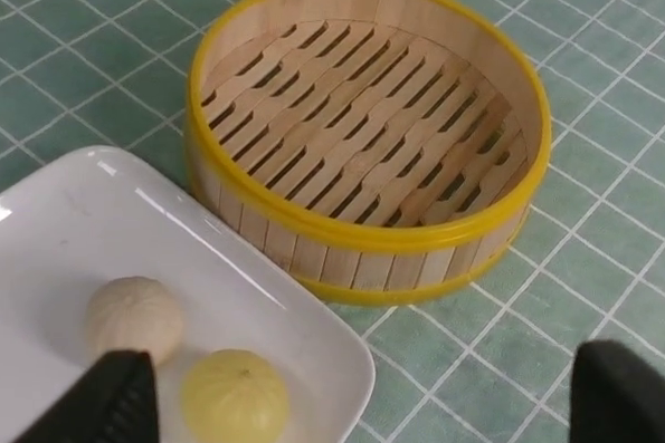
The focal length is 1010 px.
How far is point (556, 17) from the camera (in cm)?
80.1
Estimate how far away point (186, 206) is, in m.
0.597
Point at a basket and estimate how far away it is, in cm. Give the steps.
Location: (368, 105)
Edges: (221, 18), (509, 242)
Size in pixels = sqrt((509 - 221)^2 + (242 - 18)^2) = 365 px
Physical size ≈ 22.8 cm
Distance = focal length * physical size / size in pixels = 1010 * 22.8 / 365 = 63.1 cm
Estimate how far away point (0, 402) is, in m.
0.519
